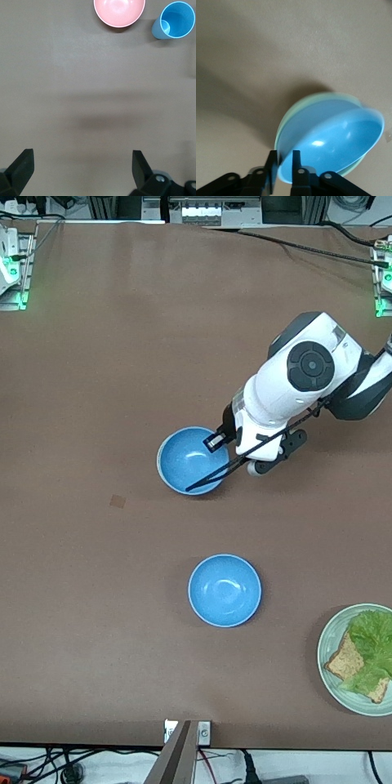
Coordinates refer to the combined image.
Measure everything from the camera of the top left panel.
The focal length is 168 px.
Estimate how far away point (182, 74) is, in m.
0.518
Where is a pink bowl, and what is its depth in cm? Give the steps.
Pixel: (119, 5)
Edge pixels: (94, 7), (144, 7)
Size in pixels = 144 - 94 = 50 px
Actual size: about 13.0 cm
Distance from the camera = focal length * actual size / size in pixels = 168 * 13.0 / 50 = 43.7 cm
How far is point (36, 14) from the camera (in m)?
0.493
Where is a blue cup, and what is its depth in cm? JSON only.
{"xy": [175, 20], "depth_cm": 45.9}
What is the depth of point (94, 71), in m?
0.518
